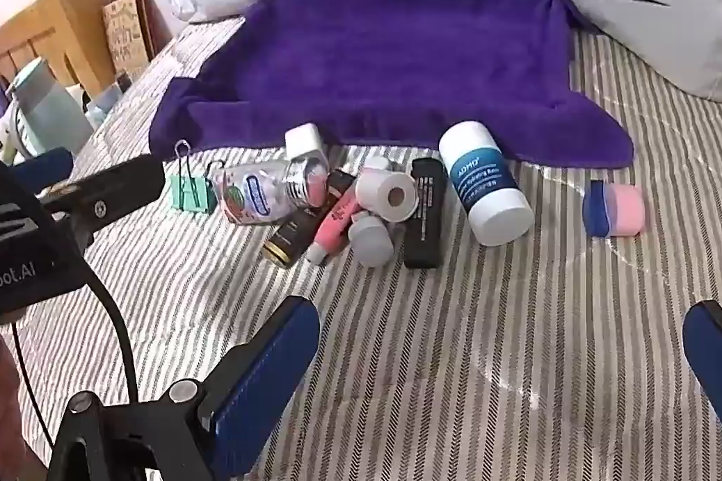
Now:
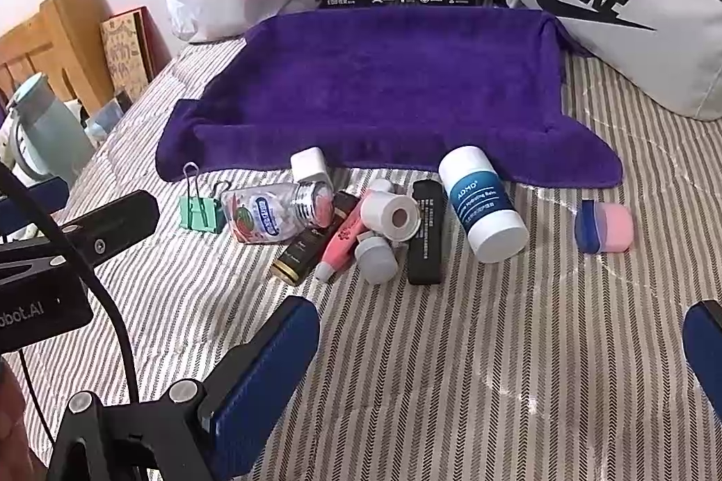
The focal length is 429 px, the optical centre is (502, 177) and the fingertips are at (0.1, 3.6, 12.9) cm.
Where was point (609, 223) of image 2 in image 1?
[619, 206]
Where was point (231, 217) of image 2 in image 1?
[222, 197]
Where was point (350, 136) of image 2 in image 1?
[347, 113]
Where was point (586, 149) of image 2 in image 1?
[594, 126]
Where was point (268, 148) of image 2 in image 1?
[262, 125]
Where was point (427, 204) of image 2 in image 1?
[426, 183]
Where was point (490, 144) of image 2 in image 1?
[494, 121]
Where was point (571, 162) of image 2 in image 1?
[579, 140]
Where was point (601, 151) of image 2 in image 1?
[611, 129]
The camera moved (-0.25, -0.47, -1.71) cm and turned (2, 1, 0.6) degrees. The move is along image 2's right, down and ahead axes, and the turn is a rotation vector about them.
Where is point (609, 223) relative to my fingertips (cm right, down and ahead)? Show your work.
Same point in image 1: (619, 206)
Lens distortion: small
Corrected for the turn = (619, 206) rotated by (-2, -1, -0.6) degrees = (612, 220)
Shift in x = 612 − 609 = 3 px, too small to triangulate
Estimated depth ≈ 27.1 cm
Right of the camera ≈ 6.9 cm
Down from the camera ≈ 3.0 cm
From the fingertips = (right, down, depth) − fingertips = (6.9, 3.0, 27.1) − (0.1, 3.6, 12.9) = (6.8, -0.6, 14.2) cm
If I closed now, would that point be between the fingertips? no
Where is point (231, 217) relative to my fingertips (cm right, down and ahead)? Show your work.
Same point in image 1: (222, 197)
Lens distortion: too large to triangulate
Estimated depth ≈ 25.7 cm
Right of the camera ≈ -19.0 cm
Down from the camera ≈ 2.8 cm
From the fingertips = (right, down, depth) − fingertips = (-19.0, 2.8, 25.7) − (0.1, 3.6, 12.9) = (-19.1, -0.8, 12.8) cm
If I closed now, would that point be between the fingertips? no
